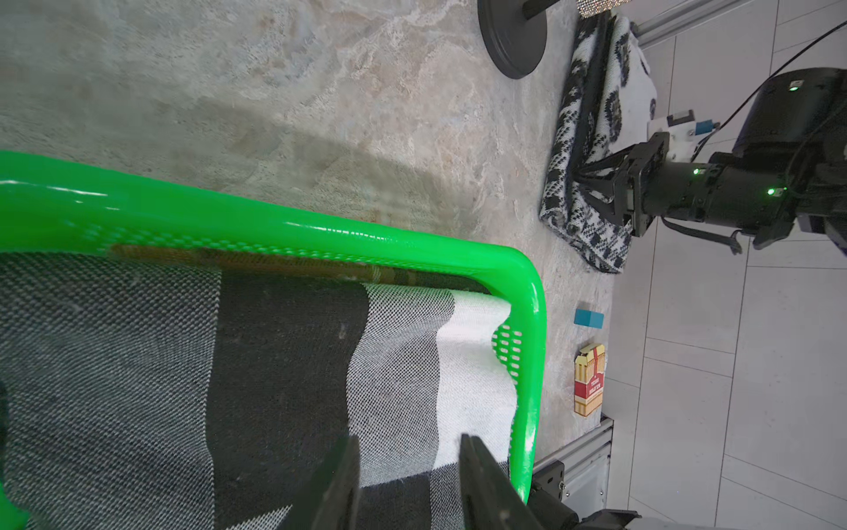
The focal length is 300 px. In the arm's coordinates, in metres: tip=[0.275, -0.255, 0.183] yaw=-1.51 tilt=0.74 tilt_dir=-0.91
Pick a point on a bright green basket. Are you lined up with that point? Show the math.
Bright green basket: pixel (321, 229)
Spot straight below the gripper: (319, 354)
Gap right in the picture ~ -0.001 m
Gap up in the picture ~ 0.066 m
Picture right, in the arm's axes = (cos(yaw), sin(yaw)) = (cos(-1.51), sin(-1.51)) = (0.061, -0.998)
Picture up, in the arm's axes = (-sin(yaw), cos(yaw)) = (0.998, 0.061)
Move = gap right * picture right + gap up * picture up = -0.001 * (0.061, -0.998) + 0.066 * (0.998, 0.061) = (0.066, 0.005) m
New position = tip + move = (0.275, -0.255) + (0.066, 0.005) = (0.341, -0.250) m
Length of the move = sqrt(0.066**2 + 0.005**2) = 0.066 m
Lined up (within 0.02 m)? 0.066 >= 0.02, so no
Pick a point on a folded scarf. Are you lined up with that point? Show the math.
Folded scarf: pixel (275, 366)
Spot straight below the gripper: (319, 354)
Gap right in the picture ~ -0.022 m
Gap up in the picture ~ -0.003 m
Picture right, in the arm's axes = (cos(yaw), sin(yaw)) = (cos(-1.51), sin(-1.51)) = (0.061, -0.998)
Picture up, in the arm's axes = (-sin(yaw), cos(yaw)) = (0.998, 0.061)
Move = gap right * picture right + gap up * picture up = -0.022 * (0.061, -0.998) + (-0.003) * (0.998, 0.061) = (-0.004, 0.022) m
New position = tip + move = (0.275, -0.255) + (-0.004, 0.022) = (0.271, -0.233) m
Length of the move = sqrt((-0.004)**2 + 0.022**2) = 0.022 m
Lined up (within 0.02 m)? 0.022 >= 0.02, so no
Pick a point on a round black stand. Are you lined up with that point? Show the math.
Round black stand: pixel (513, 37)
Spot straight below the gripper: (319, 354)
Gap right in the picture ~ 0.247 m
Gap up in the picture ~ 0.278 m
Picture right, in the arm's axes = (cos(yaw), sin(yaw)) = (cos(-1.51), sin(-1.51)) = (0.061, -0.998)
Picture up, in the arm's axes = (-sin(yaw), cos(yaw)) = (0.998, 0.061)
Move = gap right * picture right + gap up * picture up = 0.247 * (0.061, -0.998) + 0.278 * (0.998, 0.061) = (0.293, -0.230) m
New position = tip + move = (0.275, -0.255) + (0.293, -0.230) = (0.568, -0.485) m
Length of the move = sqrt(0.293**2 + (-0.230)**2) = 0.372 m
Lined up (within 0.02 m)? 0.372 >= 0.02, so no
